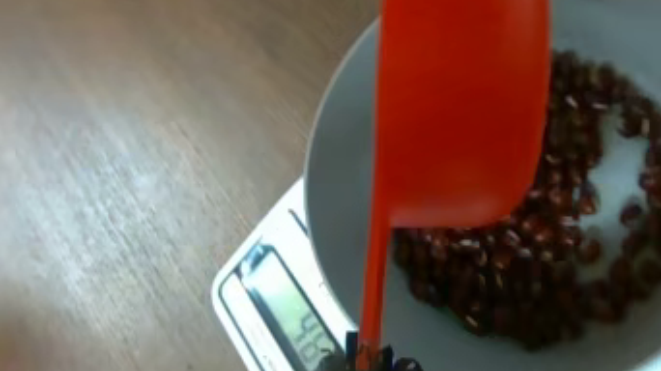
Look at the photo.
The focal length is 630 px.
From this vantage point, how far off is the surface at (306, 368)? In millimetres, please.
The depth is 257 millimeters.

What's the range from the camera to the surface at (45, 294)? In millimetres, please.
Close to 372 millimeters.

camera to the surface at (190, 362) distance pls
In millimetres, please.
About 310 millimeters.

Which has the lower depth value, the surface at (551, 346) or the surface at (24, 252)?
The surface at (551, 346) is closer.

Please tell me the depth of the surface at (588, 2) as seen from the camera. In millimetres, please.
Maybe 171 millimeters.

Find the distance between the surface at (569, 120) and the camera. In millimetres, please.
Somewhere near 190 millimeters.

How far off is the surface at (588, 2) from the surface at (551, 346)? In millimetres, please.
Somewhere around 100 millimeters.

